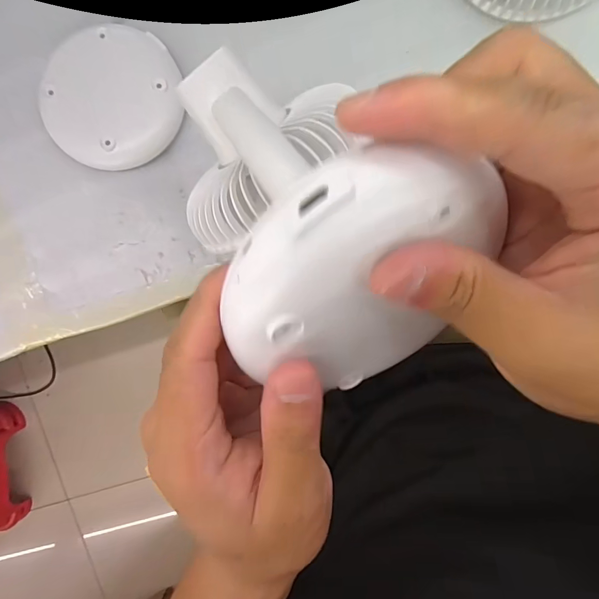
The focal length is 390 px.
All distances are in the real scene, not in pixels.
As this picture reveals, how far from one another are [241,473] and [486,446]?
7.28 inches

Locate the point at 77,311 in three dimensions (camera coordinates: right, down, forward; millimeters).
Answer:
(-194, 10, 339)

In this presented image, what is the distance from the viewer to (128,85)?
29.7cm

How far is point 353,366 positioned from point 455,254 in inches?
2.57

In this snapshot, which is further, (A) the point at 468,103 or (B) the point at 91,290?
(B) the point at 91,290

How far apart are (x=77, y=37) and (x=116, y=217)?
0.452ft

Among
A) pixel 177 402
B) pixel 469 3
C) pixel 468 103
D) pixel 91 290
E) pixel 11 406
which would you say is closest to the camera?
pixel 468 103

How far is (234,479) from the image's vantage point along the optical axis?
0.136m

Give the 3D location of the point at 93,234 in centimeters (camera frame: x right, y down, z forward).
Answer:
(-16.5, -5.2, 31.1)

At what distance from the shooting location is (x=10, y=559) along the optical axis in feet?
6.222

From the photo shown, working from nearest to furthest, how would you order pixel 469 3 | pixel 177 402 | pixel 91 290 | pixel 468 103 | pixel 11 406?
pixel 468 103, pixel 177 402, pixel 469 3, pixel 91 290, pixel 11 406

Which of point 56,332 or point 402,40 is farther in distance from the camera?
point 56,332

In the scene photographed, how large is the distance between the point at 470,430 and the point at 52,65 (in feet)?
1.341

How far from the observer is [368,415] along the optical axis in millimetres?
336

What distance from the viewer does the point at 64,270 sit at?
0.330 m

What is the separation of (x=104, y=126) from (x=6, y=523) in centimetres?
144.1

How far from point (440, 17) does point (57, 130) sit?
300 millimetres

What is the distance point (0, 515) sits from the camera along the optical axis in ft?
3.830

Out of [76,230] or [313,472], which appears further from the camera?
[76,230]

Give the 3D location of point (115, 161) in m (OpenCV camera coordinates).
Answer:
(-0.141, -0.106, 0.298)

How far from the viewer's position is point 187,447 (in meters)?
0.129

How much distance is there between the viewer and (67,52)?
295mm

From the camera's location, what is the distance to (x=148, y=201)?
311 millimetres
